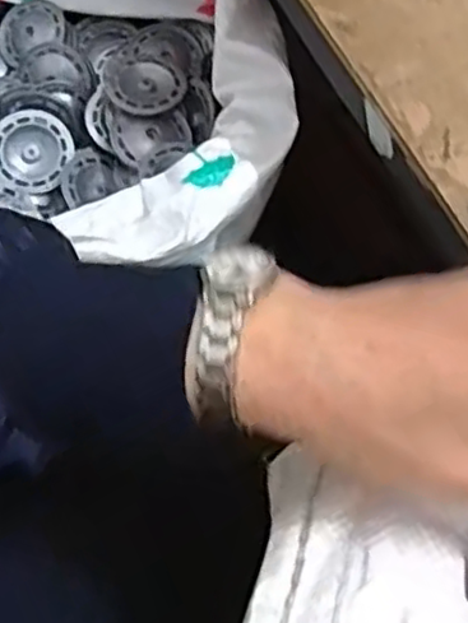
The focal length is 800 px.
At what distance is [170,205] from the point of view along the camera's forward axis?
42.3 centimetres

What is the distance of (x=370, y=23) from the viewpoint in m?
0.368

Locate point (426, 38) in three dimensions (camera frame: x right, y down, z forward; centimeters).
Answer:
(9.2, -13.0, 36.9)

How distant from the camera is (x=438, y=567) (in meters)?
0.287

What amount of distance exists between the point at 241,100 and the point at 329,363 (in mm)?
247

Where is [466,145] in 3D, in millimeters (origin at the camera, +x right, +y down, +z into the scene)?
(104, -74, 352)

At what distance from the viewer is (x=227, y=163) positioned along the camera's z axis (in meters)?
0.438

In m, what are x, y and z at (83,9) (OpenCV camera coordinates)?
(-0.118, -0.236, 0.602)

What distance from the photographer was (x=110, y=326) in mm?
294

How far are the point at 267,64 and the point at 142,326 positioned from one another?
0.225 meters

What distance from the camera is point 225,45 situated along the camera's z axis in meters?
0.467

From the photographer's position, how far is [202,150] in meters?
0.444

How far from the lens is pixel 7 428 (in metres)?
0.302

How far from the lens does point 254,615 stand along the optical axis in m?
0.272

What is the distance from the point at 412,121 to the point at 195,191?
126 millimetres

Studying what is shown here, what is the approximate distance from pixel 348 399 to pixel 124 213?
8.88 inches
